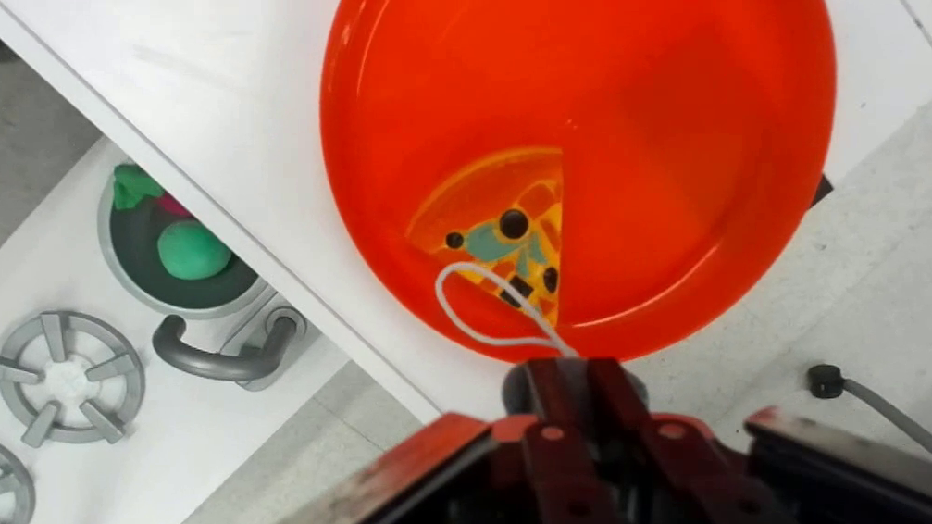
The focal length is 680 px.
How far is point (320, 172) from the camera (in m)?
0.260
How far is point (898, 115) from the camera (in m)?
0.260
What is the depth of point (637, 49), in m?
0.249
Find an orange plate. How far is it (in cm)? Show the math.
Position in the image: (664, 93)
Edge pixels: (330, 180), (819, 180)
Size in the image = 819 - 330 = 489 px
Physical size ≈ 17.5 cm
Depth = focal length × physical size / size in the image = 680 × 17.5 / 489 = 24.3 cm
